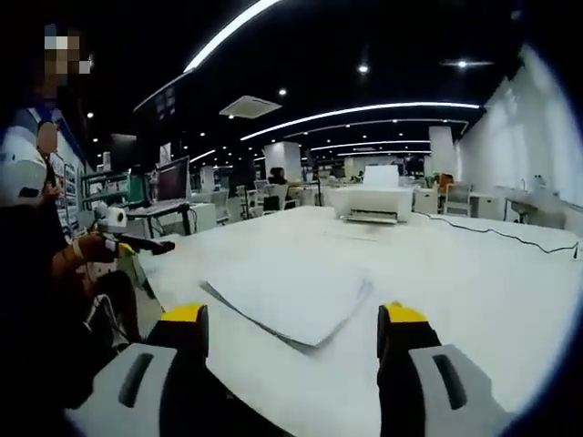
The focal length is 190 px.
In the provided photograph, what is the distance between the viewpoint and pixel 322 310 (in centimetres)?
27.8

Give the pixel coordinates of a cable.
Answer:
(511, 235)

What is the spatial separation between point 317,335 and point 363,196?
75.6 cm

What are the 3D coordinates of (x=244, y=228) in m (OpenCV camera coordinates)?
(-0.224, 0.034, 0.886)

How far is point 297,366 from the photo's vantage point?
0.17 metres

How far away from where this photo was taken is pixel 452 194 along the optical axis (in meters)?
2.18

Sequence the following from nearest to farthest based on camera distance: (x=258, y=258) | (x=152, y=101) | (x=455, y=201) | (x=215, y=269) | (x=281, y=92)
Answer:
(x=215, y=269) < (x=258, y=258) < (x=152, y=101) < (x=455, y=201) < (x=281, y=92)

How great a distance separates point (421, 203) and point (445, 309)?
304.3 centimetres

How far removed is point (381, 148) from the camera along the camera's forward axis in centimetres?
496.5

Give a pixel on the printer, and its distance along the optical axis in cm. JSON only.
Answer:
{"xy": [378, 202], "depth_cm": 83.4}

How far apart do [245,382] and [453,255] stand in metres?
0.55

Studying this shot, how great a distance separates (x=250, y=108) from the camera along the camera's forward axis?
3.22 m

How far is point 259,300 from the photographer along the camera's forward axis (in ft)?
1.03

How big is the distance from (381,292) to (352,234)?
0.38m

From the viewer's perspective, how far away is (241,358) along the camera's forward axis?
18.7cm

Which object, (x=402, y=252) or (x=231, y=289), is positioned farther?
(x=402, y=252)

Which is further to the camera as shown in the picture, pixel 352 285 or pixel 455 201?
pixel 455 201

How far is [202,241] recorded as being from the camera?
69.6 cm

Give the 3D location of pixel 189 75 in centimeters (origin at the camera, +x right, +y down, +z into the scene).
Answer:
(-51.3, -73.3, 64.8)
